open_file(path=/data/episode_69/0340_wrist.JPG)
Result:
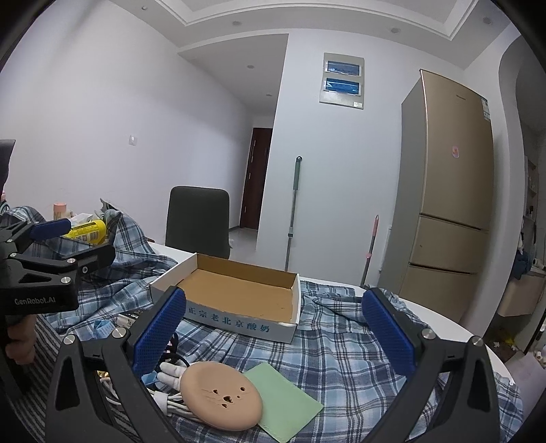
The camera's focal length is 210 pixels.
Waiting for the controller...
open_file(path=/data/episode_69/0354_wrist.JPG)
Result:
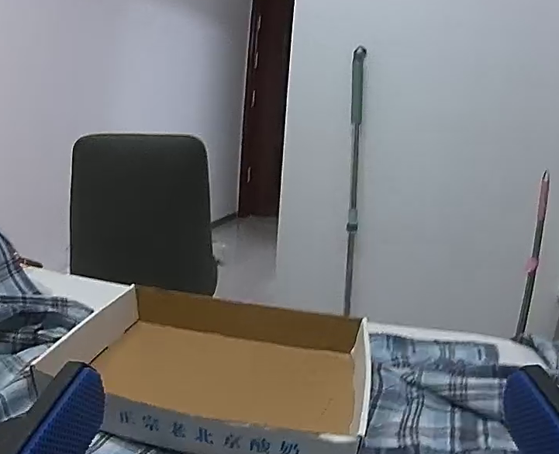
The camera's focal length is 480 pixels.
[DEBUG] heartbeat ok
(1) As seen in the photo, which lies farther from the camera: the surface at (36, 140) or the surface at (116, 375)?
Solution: surface at (36, 140)
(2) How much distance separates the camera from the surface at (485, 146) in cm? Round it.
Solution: 132
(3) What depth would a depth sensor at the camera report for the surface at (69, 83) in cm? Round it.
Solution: 218
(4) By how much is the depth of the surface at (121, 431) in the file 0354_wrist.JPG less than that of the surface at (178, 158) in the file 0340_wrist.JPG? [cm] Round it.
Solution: 194
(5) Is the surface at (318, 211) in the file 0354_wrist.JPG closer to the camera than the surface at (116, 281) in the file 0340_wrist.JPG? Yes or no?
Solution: no
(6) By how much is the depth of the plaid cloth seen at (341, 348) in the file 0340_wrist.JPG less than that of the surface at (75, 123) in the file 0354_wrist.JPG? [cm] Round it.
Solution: 201
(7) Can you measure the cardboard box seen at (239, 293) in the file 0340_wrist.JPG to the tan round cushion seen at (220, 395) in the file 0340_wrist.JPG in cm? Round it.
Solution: 27
